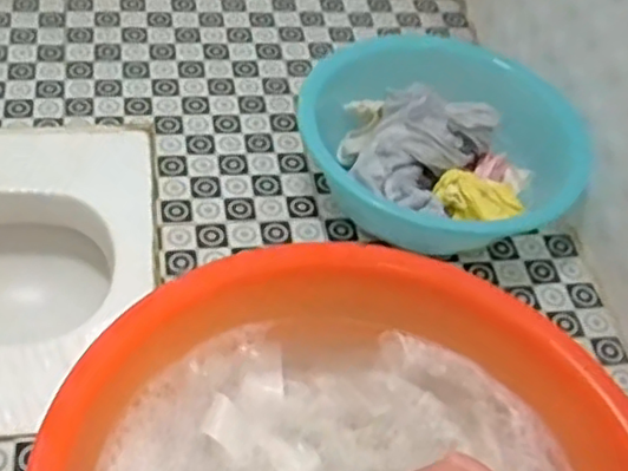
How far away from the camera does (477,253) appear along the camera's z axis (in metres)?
0.892

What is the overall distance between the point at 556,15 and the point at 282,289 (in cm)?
50.3

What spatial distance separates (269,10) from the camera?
1144mm

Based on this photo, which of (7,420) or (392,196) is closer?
(7,420)

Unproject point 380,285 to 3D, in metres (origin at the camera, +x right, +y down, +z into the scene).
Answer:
(0.059, 0.046, 0.690)

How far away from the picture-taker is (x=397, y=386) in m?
0.672

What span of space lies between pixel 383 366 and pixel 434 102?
326 millimetres

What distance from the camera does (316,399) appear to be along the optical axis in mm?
649

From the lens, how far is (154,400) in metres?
0.621

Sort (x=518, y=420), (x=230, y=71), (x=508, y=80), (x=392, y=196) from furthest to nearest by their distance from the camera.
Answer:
(x=230, y=71) → (x=508, y=80) → (x=392, y=196) → (x=518, y=420)

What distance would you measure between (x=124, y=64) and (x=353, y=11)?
35.0cm

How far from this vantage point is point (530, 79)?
0.936 metres

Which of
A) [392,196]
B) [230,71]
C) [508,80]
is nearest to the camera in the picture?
[392,196]

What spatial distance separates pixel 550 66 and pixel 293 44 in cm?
34.6

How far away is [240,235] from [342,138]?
0.612 feet

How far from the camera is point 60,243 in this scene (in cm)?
91.5

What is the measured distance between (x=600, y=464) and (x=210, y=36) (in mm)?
763

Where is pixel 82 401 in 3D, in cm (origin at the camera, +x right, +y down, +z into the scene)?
(-17.3, 12.4, 54.1)

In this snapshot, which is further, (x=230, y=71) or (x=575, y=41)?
(x=230, y=71)

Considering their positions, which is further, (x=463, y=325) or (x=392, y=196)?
(x=392, y=196)

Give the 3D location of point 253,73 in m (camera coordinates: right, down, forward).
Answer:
(-0.085, -0.214, 1.044)

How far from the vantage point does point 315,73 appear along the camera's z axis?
2.955ft

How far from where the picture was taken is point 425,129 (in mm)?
867
